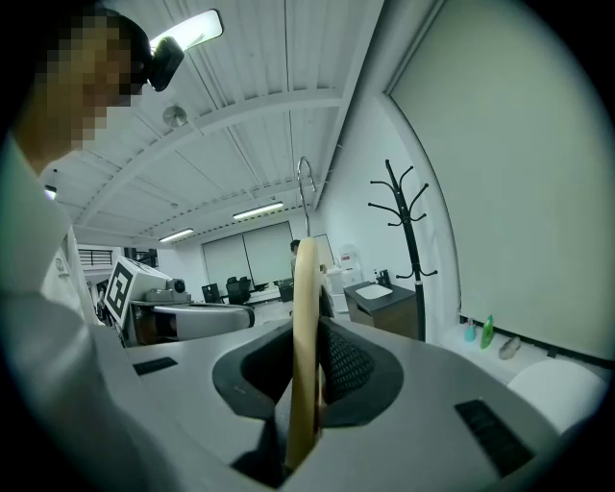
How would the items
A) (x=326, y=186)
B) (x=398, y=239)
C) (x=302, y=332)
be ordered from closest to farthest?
(x=302, y=332)
(x=398, y=239)
(x=326, y=186)

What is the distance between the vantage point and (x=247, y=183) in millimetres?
2703

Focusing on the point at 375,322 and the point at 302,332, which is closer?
the point at 302,332

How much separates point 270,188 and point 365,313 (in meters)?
2.968

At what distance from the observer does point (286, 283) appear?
4837mm

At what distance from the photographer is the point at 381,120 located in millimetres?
966

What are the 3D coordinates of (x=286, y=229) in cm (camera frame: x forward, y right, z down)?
(503.3, -78.0, -58.0)

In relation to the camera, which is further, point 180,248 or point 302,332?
point 180,248

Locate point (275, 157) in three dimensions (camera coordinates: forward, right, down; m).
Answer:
(2.137, -0.554, -1.456)

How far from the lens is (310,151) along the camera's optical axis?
2.185 m

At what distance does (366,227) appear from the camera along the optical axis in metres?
1.881

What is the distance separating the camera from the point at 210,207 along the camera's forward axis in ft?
9.883

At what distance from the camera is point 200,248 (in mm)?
4800

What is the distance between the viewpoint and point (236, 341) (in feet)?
0.205

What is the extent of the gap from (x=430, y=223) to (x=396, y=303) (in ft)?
2.346

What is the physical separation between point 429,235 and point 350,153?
4.914 ft

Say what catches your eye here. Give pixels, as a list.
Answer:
- hanger [310,375]

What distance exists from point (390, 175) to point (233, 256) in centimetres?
524.3
